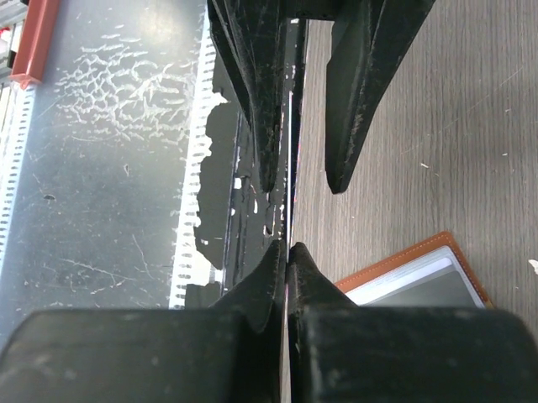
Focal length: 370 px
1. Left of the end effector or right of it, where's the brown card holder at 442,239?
right
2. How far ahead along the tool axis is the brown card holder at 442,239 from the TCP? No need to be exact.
approx. 7 centimetres
